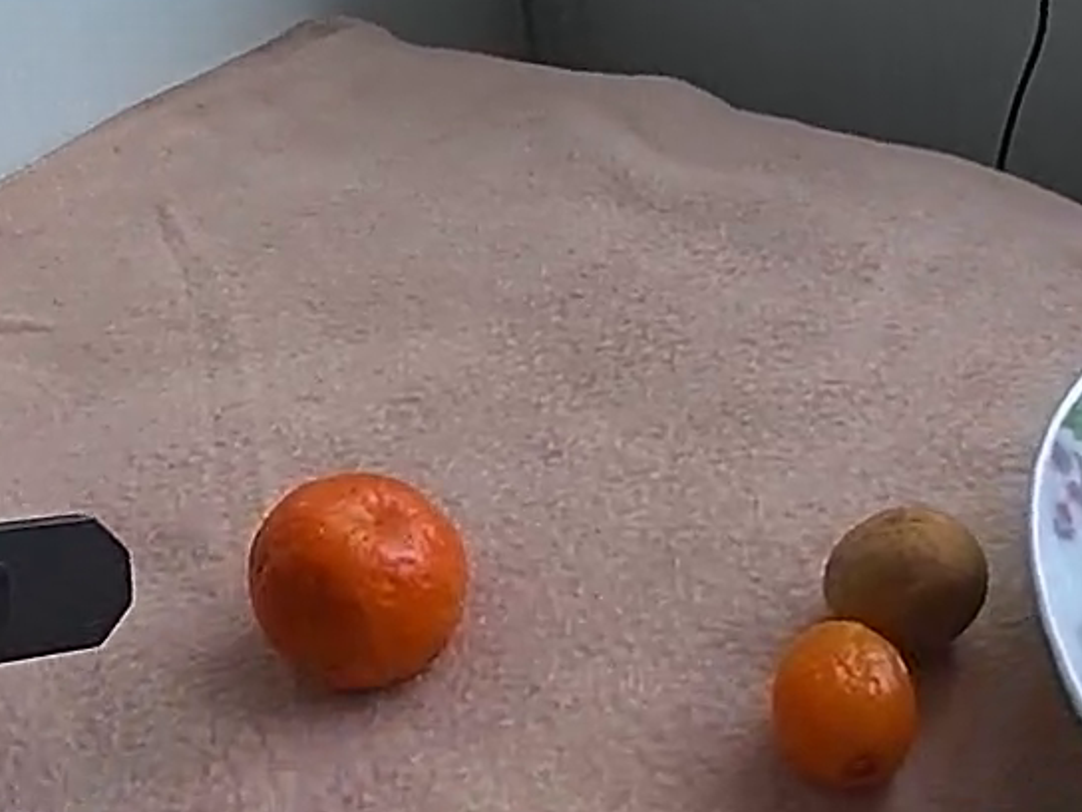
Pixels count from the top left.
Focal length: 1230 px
Input: Would pushing the mandarin @ 357,582 toward the brown kiwi-like fruit @ 905,582 send it rightward in this image?
A. no
B. yes
Output: B
Input: On a mirror-reversed display of this view, which side of the mandarin @ 357,582 would the small tangerine @ 842,705 show up on, right or left?
A. left
B. right
Output: A
Input: A curtain is lowered over the photo from its top edge. Which of the small tangerine @ 842,705 or the brown kiwi-like fruit @ 905,582 gets covered first?
A. the small tangerine
B. the brown kiwi-like fruit
Output: B
